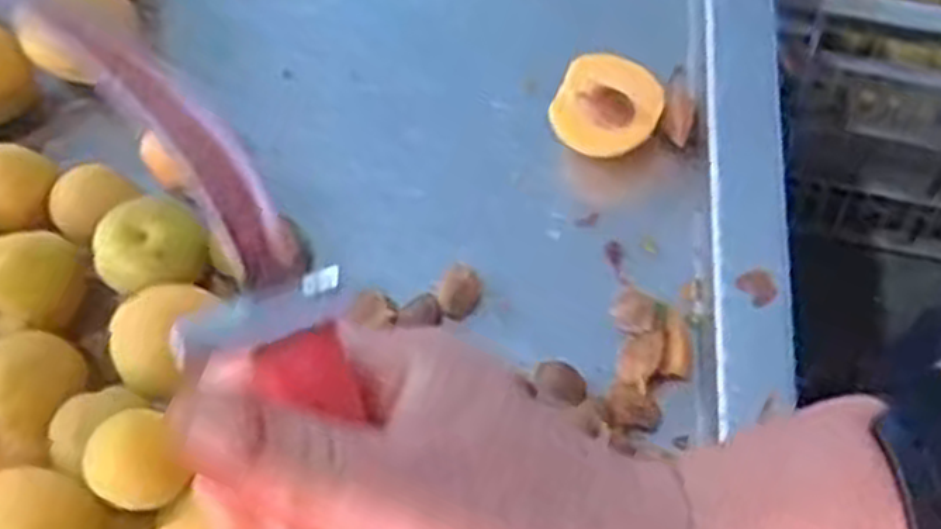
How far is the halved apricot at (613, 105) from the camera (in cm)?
47.0
